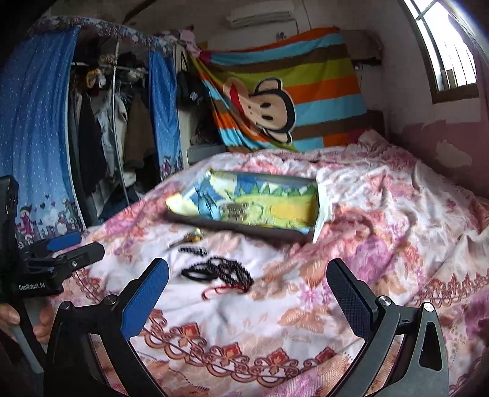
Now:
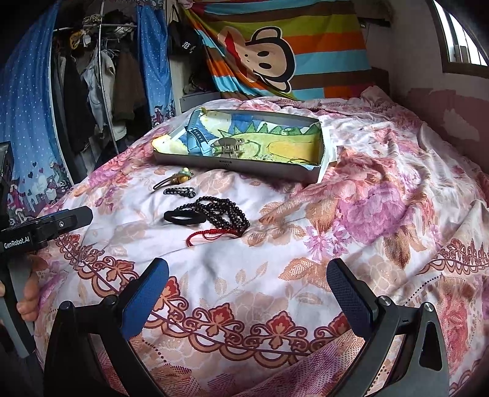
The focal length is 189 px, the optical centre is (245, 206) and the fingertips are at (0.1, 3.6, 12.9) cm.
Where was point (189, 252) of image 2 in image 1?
[205, 304]
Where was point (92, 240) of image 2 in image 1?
[116, 287]
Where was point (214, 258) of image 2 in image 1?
[225, 309]
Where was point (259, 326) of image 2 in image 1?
[261, 359]
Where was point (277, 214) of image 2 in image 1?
[276, 273]
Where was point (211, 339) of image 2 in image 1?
[224, 368]
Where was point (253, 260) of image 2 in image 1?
[256, 310]
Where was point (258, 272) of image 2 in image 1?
[260, 320]
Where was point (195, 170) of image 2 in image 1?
[205, 230]
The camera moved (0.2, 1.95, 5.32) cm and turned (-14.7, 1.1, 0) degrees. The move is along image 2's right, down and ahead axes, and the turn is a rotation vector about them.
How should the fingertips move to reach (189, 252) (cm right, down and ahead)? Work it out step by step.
Same point in image 1: (205, 304)
Lens distortion: too large to triangulate
Depth ~ 16.2 cm
Right of the camera ~ -5.1 cm
Down from the camera ~ 4.2 cm
From the fingertips = (right, down, depth) - fingertips = (-5.1, 4.2, 16.2) - (0.1, 3.6, 12.9) = (-5.2, 0.6, 3.3) cm
Between the fingers? no
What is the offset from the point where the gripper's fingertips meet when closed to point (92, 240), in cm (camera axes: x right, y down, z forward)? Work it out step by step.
Same point in image 1: (116, 287)
Lens distortion: too large to triangulate
Depth ~ 19.1 cm
Right of the camera ~ -21.0 cm
Down from the camera ~ 4.7 cm
From the fingertips = (right, down, depth) - fingertips = (-21.0, 4.7, 19.1) - (0.1, 3.6, 12.9) = (-21.1, 1.1, 6.2) cm
Between the fingers? no
